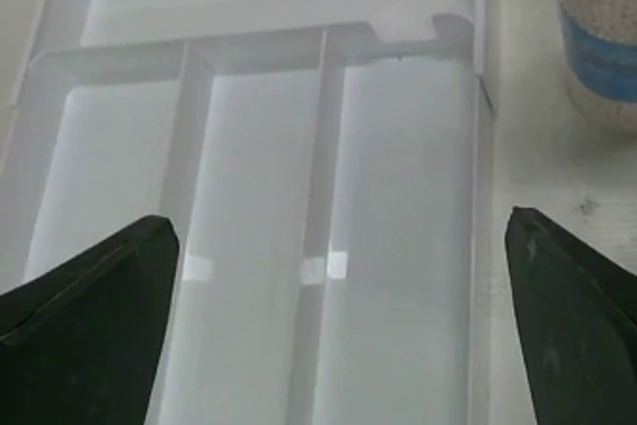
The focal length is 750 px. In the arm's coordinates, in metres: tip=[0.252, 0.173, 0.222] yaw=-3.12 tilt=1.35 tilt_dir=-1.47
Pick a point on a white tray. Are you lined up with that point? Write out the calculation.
White tray: at (258, 68)
Spot straight below the gripper: (503, 375)
Gap right in the picture ≈ -0.119 m
Gap up in the picture ≈ 0.169 m
Picture right, in the arm's axes = (cos(yaw), sin(yaw)) = (cos(-3.12), sin(-3.12)) = (-1.000, -0.022)
Picture up, in the arm's axes = (-sin(yaw), cos(yaw)) = (0.022, -1.000)
Move = gap right * picture right + gap up * picture up = -0.119 * (-1.000, -0.022) + 0.169 * (0.022, -1.000) = (0.123, -0.166) m
New position = tip + move = (0.252, 0.173) + (0.123, -0.166) = (0.375, 0.007) m
Distance to move = sqrt(0.123^2 + (-0.166)^2) = 0.207 m
Lined up (within 0.02 m)? 0.207 >= 0.02, so no
